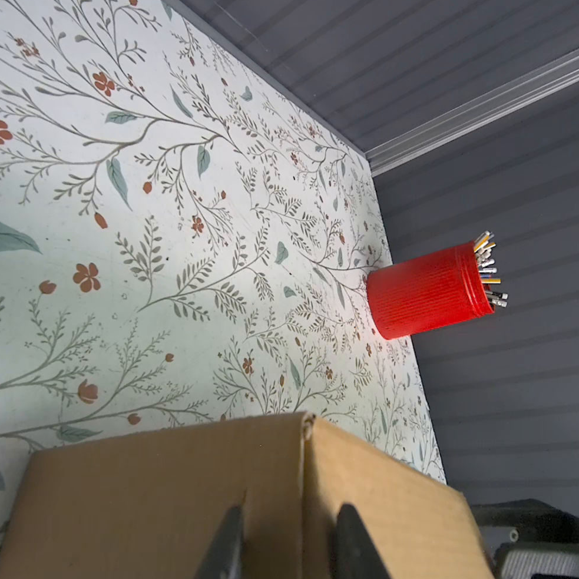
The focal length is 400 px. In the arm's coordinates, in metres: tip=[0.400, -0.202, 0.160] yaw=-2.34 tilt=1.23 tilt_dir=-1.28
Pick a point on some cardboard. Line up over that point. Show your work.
Cardboard: pixel (121, 505)
Spot straight below the gripper: (274, 533)
Error right in the picture: about -0.001 m
Error up in the picture: about 0.009 m
Picture right, in the arm's axes = (cos(yaw), sin(yaw)) = (cos(-2.34), sin(-2.34)) = (-0.696, -0.718)
Picture up, in the arm's axes = (-sin(yaw), cos(yaw)) = (0.718, -0.696)
Move = error right * picture right + error up * picture up = -0.001 * (-0.696, -0.718) + 0.009 * (0.718, -0.696) = (0.007, -0.006) m
Target = tip + move = (0.400, -0.202) + (0.007, -0.006) = (0.407, -0.208) m
Length of the move = sqrt(0.007^2 + (-0.006)^2) = 0.009 m
Lined up before moving (within 0.02 m)? 0.009 < 0.02, so yes
